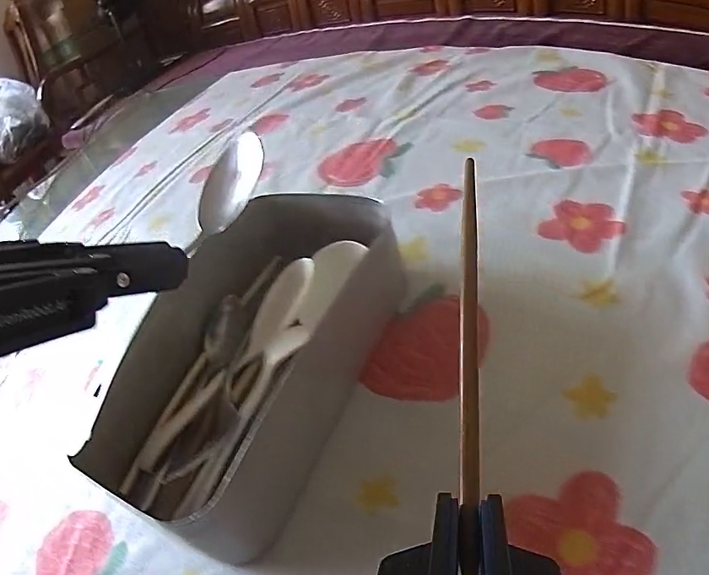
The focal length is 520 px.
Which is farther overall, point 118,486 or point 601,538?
point 118,486

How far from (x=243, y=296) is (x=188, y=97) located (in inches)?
24.54

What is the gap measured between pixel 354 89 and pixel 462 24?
650mm

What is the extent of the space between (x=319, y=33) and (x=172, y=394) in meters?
1.293

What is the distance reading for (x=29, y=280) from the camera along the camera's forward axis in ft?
0.440

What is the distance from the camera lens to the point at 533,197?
35.0 centimetres

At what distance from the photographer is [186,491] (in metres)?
0.251

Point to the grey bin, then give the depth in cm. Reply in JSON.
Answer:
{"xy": [337, 322], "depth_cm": 25.0}

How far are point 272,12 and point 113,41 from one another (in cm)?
61.6

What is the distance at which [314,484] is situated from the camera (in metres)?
0.238

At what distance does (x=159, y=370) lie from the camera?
11.80 inches

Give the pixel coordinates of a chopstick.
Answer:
(469, 322)

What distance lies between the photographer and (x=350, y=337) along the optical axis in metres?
0.263

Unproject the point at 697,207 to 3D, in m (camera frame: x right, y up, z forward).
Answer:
(0.231, 0.066, 0.301)

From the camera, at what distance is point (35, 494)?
295 mm

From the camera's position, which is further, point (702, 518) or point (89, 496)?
point (89, 496)

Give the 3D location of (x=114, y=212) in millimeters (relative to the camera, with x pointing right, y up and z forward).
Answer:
(-285, 98, 566)

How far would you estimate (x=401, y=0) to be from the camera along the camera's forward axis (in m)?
1.257

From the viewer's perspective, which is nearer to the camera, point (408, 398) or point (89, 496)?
point (408, 398)
